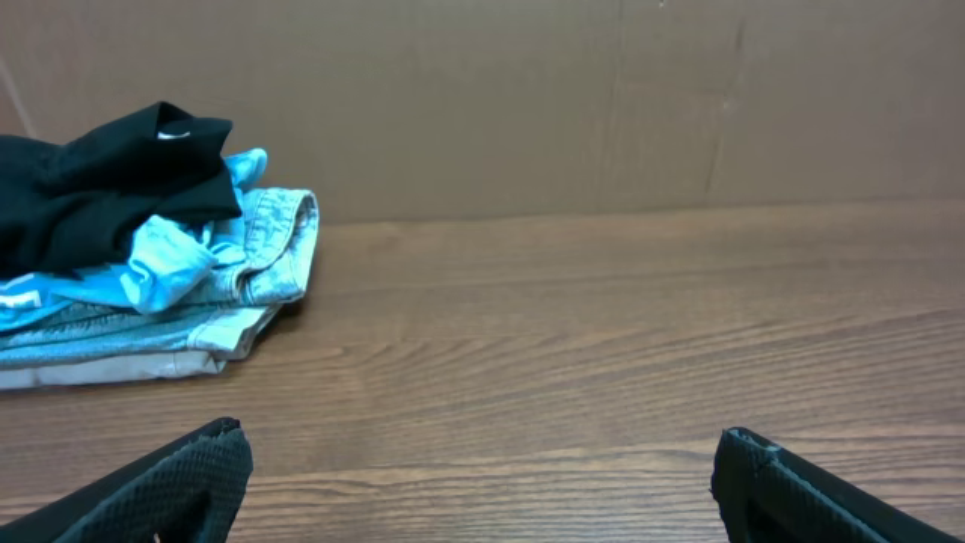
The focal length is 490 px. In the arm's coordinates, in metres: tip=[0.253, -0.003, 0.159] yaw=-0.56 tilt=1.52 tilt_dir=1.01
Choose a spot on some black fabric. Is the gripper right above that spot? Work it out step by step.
Black fabric: at (85, 187)
Going straight down, the gripper lands: below the image
Gap right in the image ≈ -0.291 m
Gap up in the image ≈ 0.272 m
Image right, in the arm's axes = (cos(yaw), sin(yaw)) = (cos(-0.56), sin(-0.56)) = (0.847, -0.531)
Image up, in the arm's axes = (-sin(yaw), cos(yaw)) = (0.531, 0.847)
Move = gap right × image right + gap up × image up = -0.291 × (0.847, -0.531) + 0.272 × (0.531, 0.847) = (-0.102, 0.385) m
Target = tip + move = (0.253, -0.003) + (-0.102, 0.385) = (0.151, 0.382) m
Distance to move = √((-0.102)² + 0.385²) = 0.398 m
Lined up (within 0.02 m)? 0.398 ≥ 0.02, so no
